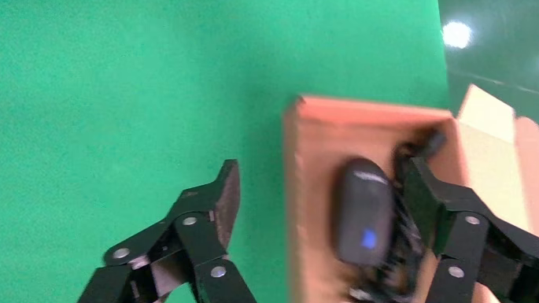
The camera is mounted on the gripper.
How long does the mouse measure from end to end?
(A) 10.2 centimetres
(B) 21.8 centimetres
Answer: A
Planning a pinch grasp on the mouse: how wide is it?
(A) 27.0 centimetres
(B) 59.3 centimetres
(C) 12.3 centimetres
(D) 5.6 centimetres
Answer: D
how far away is the box from the camera in this shot
(A) 201.1 centimetres
(B) 92.9 centimetres
(C) 42.9 centimetres
(D) 19.8 centimetres
Answer: C
i need the depth for the mouse
(A) 11.2 centimetres
(B) 32.2 centimetres
(C) 19.0 centimetres
Answer: B
